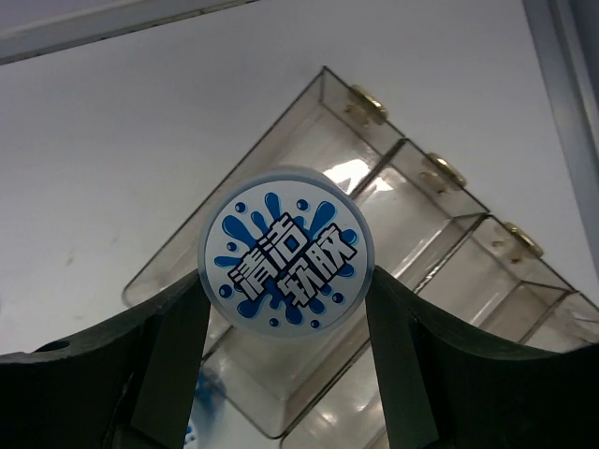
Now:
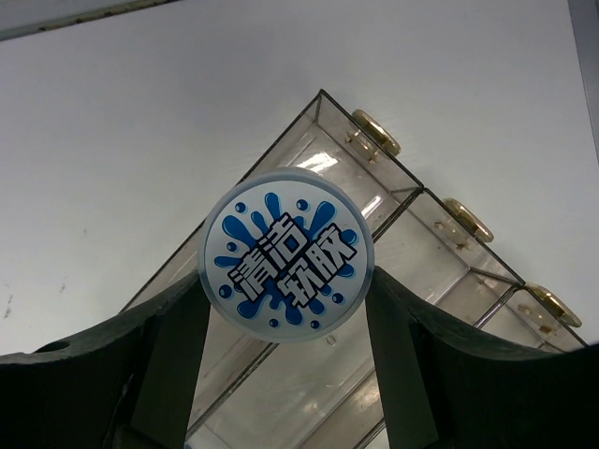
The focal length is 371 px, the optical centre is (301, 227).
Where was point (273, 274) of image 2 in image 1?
moved
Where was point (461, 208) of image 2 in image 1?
[441, 161]
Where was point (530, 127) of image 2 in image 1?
[500, 102]
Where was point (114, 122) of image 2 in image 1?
[158, 104]
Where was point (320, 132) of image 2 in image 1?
[324, 109]
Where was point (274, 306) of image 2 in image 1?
moved
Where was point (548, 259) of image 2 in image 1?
[521, 212]
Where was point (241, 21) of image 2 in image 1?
[260, 24]
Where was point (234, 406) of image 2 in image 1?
[255, 339]
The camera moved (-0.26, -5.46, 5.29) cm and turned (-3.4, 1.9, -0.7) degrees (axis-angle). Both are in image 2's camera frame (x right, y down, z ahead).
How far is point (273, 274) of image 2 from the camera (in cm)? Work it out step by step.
Match in image 1: it moved, so can't triangulate
Depth by eye ≈ 13.5 cm
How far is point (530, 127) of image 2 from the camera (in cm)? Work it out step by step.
Match in image 1: (500, 102)
Lens distortion: small
Corrected for the turn = (500, 102) rotated by (3.4, -1.9, 0.7) degrees = (490, 82)
Shift in y = 82 − 127 = -45 px
Pixels from centre = 82 − 227 = -145 px
Depth = (focal length × move down − pixels from centre × move ahead) / shift = (371 × (-5.46) − (-145) × 5.29) / (-45) = (-2025.66 − (-767.05)) / (-45) = -1258.61 / (-45) = 28.0 cm
